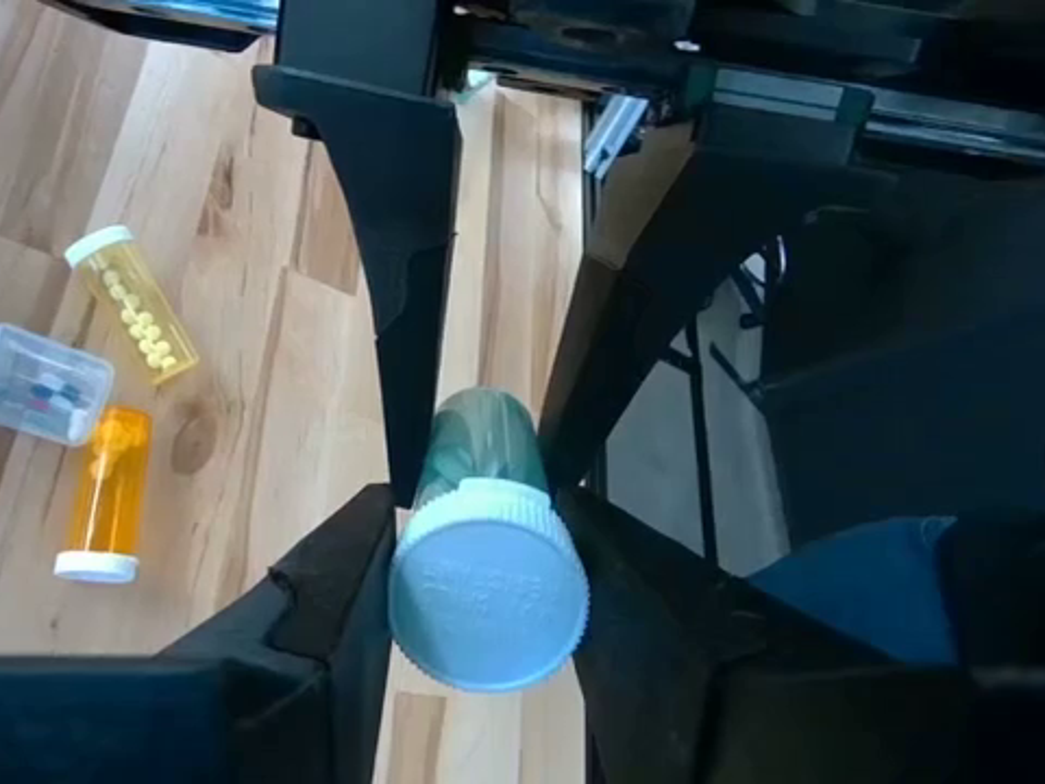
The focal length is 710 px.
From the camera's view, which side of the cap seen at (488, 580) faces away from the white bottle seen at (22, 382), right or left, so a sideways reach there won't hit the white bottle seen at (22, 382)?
Right.
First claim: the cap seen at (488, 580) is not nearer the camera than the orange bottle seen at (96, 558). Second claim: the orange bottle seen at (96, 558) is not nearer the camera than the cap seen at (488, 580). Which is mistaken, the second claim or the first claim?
The first claim.
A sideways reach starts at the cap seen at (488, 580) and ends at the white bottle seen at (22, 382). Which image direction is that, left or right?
Left.
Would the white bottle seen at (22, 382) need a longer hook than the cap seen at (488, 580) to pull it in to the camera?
Yes.
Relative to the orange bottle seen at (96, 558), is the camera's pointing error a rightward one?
Yes.
